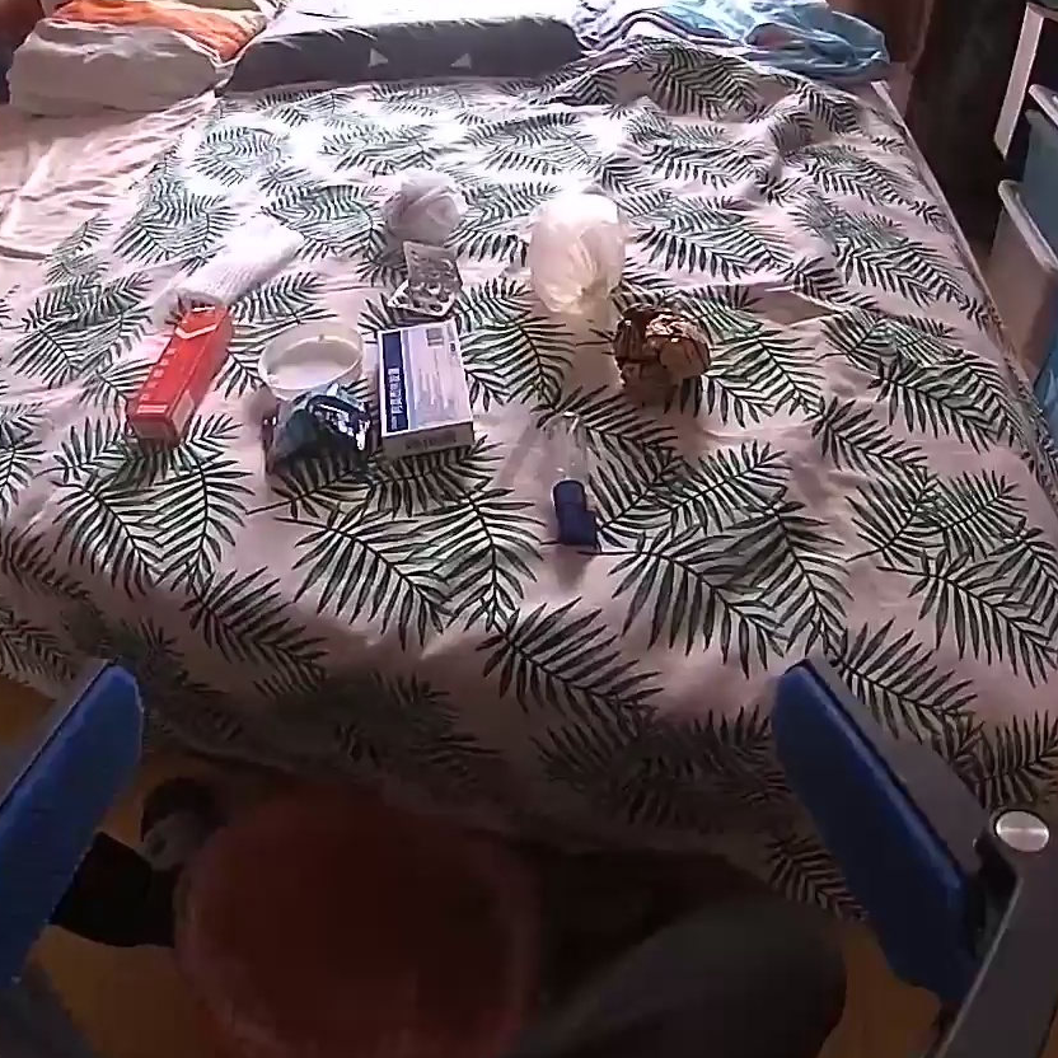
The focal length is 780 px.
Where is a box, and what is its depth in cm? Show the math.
Pixel: (420, 371)
Opposite edges: (375, 394), (467, 382)
Size in pixels = sqrt((467 - 375)^2 + (394 - 382)^2) = 93 px
Real size ≈ 7.1 cm
Depth = focal length * real size / size in pixels = 780 * 7.1 / 93 = 59.5 cm
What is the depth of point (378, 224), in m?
0.827
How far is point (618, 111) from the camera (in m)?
0.991
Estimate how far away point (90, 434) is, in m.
0.626
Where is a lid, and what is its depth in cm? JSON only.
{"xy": [1048, 107], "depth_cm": 120.9}
